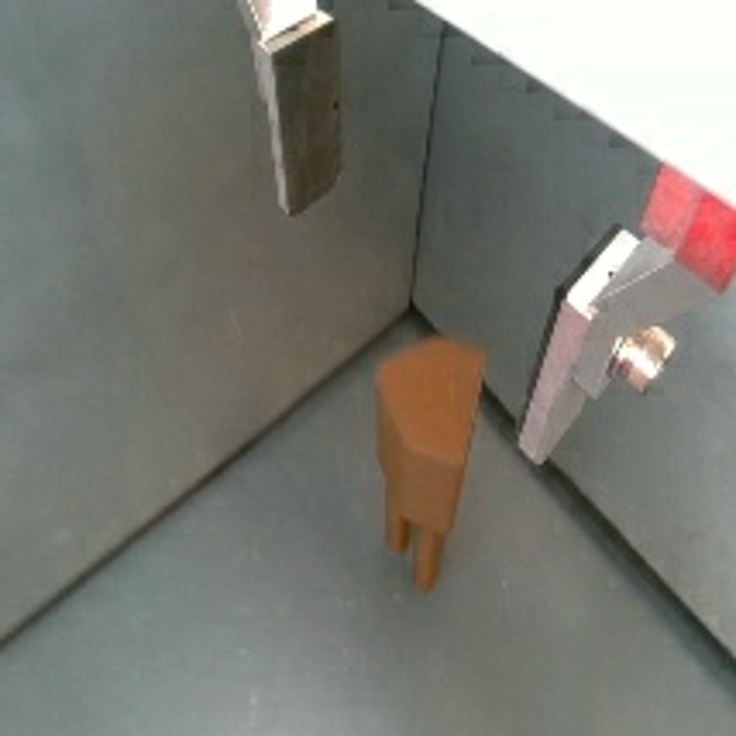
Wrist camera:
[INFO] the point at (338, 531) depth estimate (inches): 10.9
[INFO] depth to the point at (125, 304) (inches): 10.5
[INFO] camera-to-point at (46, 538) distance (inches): 10.0
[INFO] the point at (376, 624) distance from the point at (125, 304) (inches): 6.6
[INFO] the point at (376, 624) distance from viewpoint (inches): 10.0
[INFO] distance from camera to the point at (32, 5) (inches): 9.7
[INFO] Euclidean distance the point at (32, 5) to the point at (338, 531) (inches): 9.1
